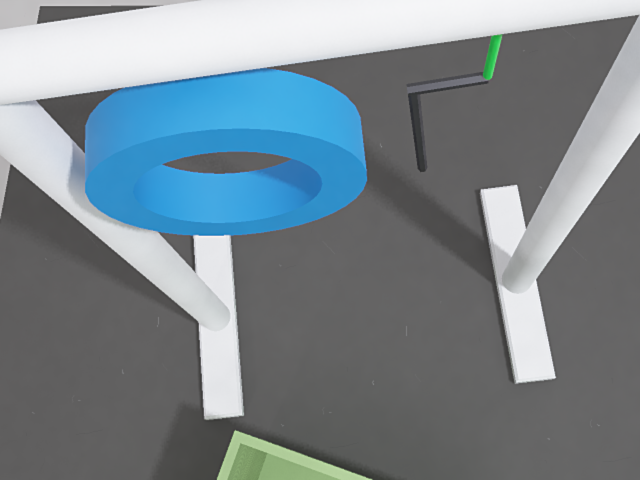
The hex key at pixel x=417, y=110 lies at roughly 31.3 centimetres from the camera.
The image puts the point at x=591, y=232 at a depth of 63.4 centimetres.
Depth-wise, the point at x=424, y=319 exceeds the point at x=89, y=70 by 38.0 centimetres.
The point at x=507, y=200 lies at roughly 63.6 centimetres from the camera.
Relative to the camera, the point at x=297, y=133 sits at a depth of 26.9 centimetres.
